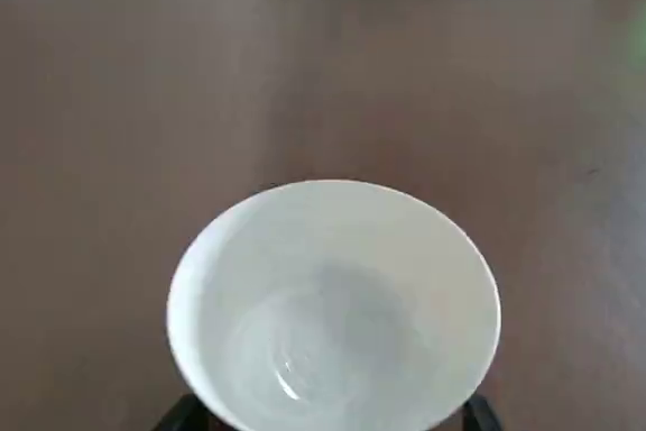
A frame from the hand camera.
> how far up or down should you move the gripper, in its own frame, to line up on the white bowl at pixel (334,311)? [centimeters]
up: 2.6cm
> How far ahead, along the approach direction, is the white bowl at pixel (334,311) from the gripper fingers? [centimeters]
3.0cm
